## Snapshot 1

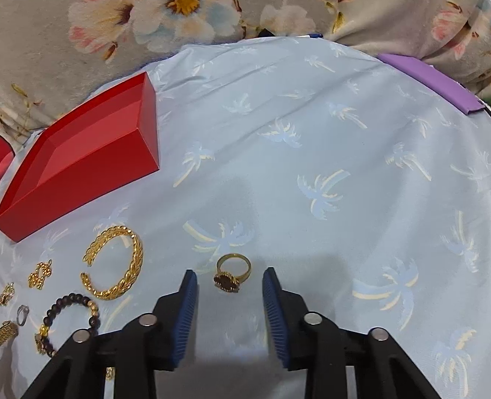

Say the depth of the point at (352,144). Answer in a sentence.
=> From where the picture was taken, the point at (352,144) is about 7.7 inches away.
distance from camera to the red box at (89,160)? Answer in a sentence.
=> Seen from the camera, the red box at (89,160) lies at a depth of 6.7 inches.
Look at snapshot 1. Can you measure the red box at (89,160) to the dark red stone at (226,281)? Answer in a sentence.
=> Measured in 3D, the distance from the red box at (89,160) to the dark red stone at (226,281) is 6.3 inches.
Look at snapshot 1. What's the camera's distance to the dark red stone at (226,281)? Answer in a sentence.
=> Relative to the camera, the dark red stone at (226,281) sits at a depth of 4.9 inches.
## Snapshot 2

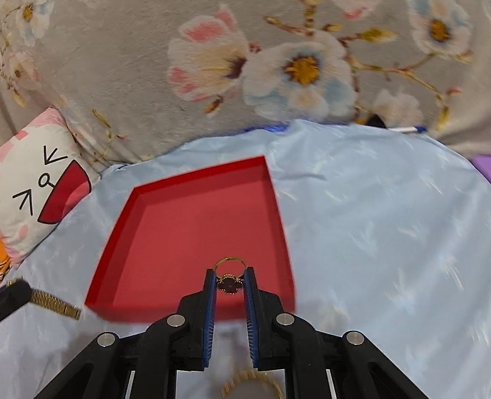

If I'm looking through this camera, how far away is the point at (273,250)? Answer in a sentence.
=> The z-distance from the camera to the point at (273,250) is 10.9 inches.
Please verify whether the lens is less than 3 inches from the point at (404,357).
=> No.
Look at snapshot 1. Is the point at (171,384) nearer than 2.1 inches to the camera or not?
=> No.
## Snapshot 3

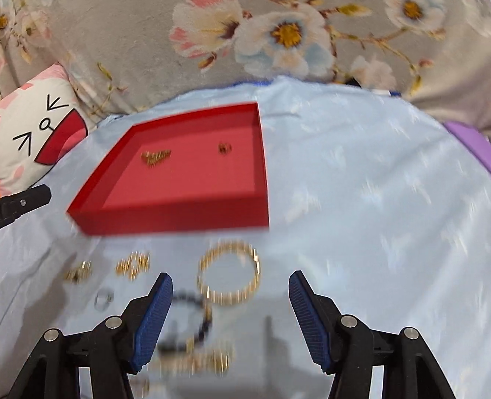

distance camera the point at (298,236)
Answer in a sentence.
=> Seen from the camera, the point at (298,236) lies at a depth of 8.6 inches.
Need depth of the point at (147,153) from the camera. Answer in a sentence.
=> The range from the camera to the point at (147,153) is 14.0 inches.
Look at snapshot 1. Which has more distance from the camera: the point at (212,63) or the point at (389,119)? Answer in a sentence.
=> From the camera's viewpoint, the farther of the point at (389,119) and the point at (212,63) is the point at (212,63).
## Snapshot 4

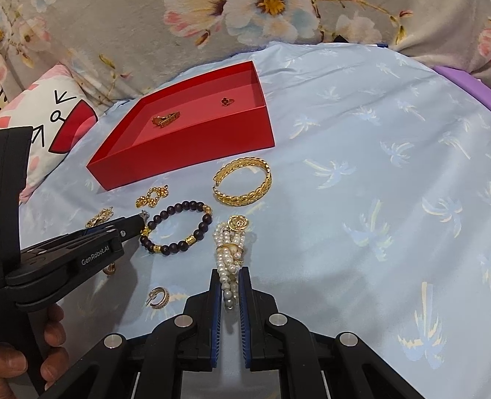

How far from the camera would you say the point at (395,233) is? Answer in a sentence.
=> Looking through the camera, the point at (395,233) is about 5.5 inches away.
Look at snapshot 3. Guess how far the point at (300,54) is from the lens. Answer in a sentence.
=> The distance from the camera to the point at (300,54) is 17.3 inches.
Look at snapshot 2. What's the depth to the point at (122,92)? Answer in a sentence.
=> The estimated depth of the point at (122,92) from the camera is 16.6 inches.
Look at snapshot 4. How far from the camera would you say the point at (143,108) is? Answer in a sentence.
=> The estimated depth of the point at (143,108) from the camera is 16.6 inches.
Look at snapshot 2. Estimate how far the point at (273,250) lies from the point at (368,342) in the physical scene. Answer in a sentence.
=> The actual distance between the point at (368,342) and the point at (273,250) is close to 8.5 inches.
